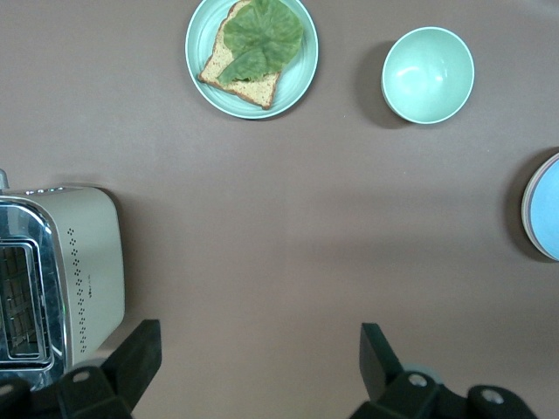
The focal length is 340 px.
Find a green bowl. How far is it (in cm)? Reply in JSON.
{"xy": [428, 70], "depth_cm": 52.2}
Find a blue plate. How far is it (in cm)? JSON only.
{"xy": [295, 78], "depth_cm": 52.0}
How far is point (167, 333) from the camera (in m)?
0.589
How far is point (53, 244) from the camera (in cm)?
38.7
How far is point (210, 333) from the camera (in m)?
0.590
